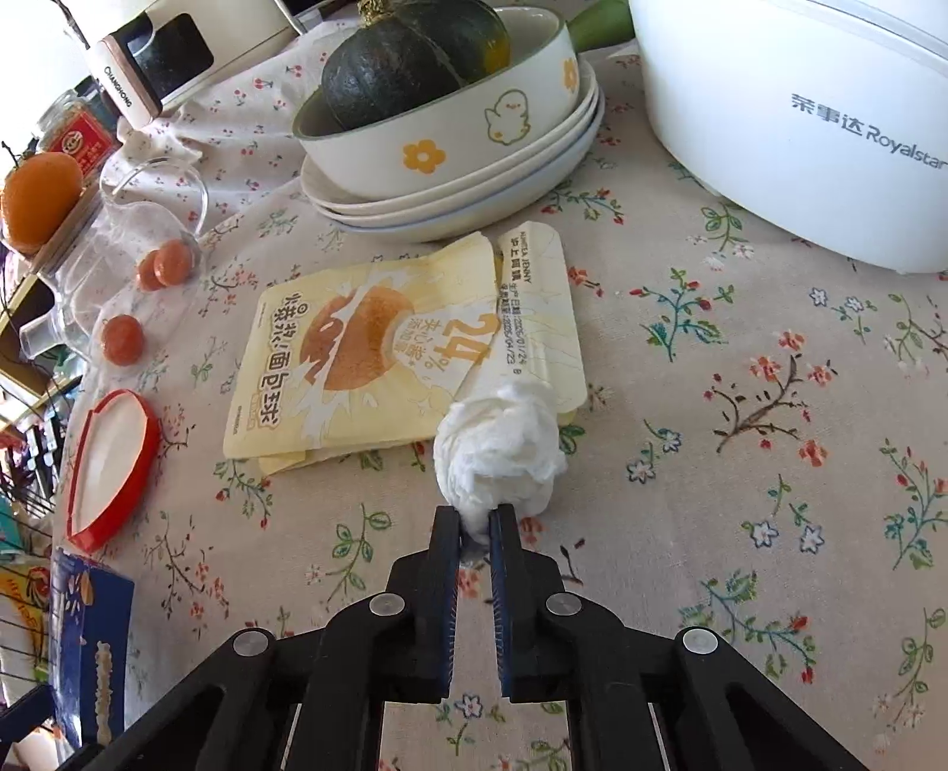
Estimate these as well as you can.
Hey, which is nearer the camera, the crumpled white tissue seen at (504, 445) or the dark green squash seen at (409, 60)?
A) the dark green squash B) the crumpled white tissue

B) the crumpled white tissue

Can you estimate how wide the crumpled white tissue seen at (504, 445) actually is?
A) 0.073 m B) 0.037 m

B) 0.037 m

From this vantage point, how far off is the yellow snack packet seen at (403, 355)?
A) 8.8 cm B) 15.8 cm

B) 15.8 cm

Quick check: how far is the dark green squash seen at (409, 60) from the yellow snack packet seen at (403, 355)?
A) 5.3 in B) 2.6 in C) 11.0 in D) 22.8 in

A) 5.3 in

